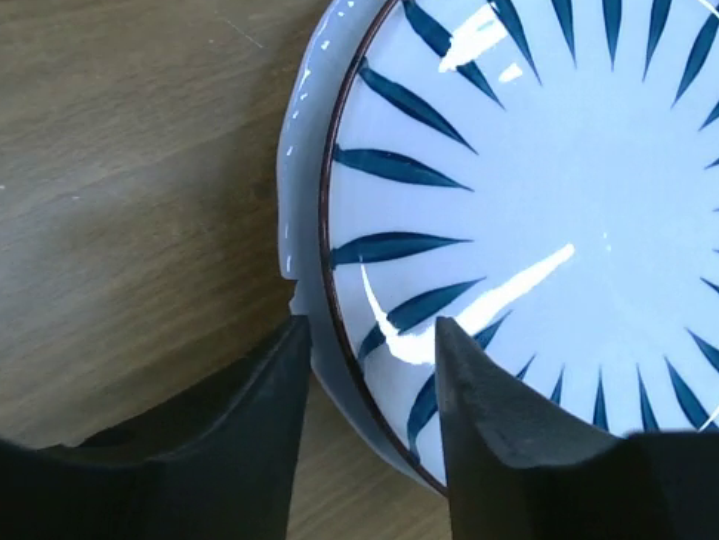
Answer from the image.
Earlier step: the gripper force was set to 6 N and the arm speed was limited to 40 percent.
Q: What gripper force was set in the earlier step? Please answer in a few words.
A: 6 N
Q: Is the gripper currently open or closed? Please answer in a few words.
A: The gripper is open.
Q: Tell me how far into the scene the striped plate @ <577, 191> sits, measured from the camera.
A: roughly 7.5 inches
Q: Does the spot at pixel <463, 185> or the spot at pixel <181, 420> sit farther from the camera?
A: the spot at pixel <463, 185>
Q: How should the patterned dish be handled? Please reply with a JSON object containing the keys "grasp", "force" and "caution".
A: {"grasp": "hold it by the rim", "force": "gentle but secure", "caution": "the glossy surface may be slippery and could chip if knocked"}
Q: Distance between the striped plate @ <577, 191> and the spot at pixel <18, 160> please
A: roughly 6.8 inches
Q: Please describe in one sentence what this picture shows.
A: A glossy white plate with dark blue radiating strokes and a brown rim rests over a pale, wavy-edged dish on a wooden surface, with dark gripper fingers in the foreground.
